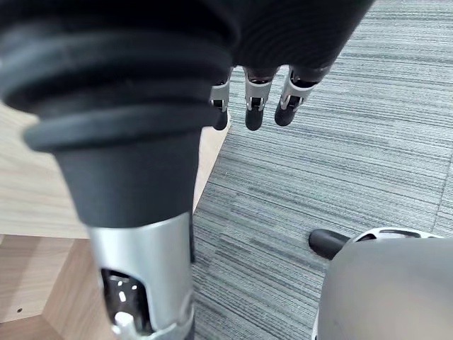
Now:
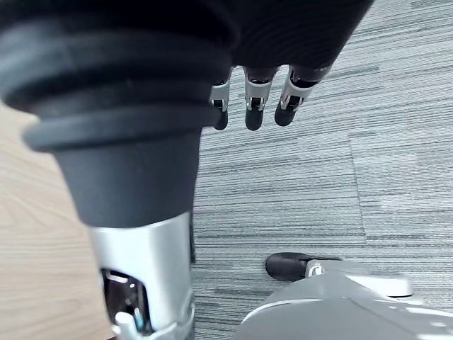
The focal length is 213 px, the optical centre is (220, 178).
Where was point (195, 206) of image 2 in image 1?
[255, 158]
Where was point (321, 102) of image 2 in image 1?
[439, 89]
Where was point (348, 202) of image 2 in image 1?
[426, 207]
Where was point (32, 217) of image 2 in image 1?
hidden
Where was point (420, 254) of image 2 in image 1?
out of view
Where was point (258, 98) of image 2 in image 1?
on the gripper
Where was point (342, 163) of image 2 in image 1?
[436, 163]
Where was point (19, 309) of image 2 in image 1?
hidden
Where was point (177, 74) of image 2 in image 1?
on the gripper
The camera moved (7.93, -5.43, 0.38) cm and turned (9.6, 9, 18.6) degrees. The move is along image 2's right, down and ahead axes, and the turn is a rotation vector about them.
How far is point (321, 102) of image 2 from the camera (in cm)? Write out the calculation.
Match in image 1: (439, 89)
Lens distortion: too large to triangulate
Depth: about 66.8 cm
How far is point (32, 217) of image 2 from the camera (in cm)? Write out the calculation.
Match in image 1: hidden, so can't triangulate
Depth: about 34.2 cm
